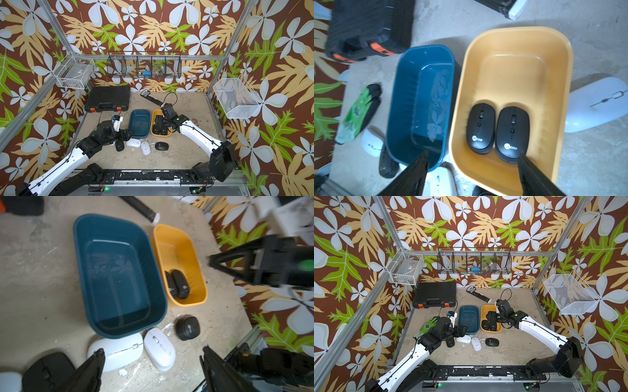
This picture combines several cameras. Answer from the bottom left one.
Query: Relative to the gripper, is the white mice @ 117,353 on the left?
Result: Yep
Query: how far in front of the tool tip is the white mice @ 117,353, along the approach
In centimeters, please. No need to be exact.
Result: 7
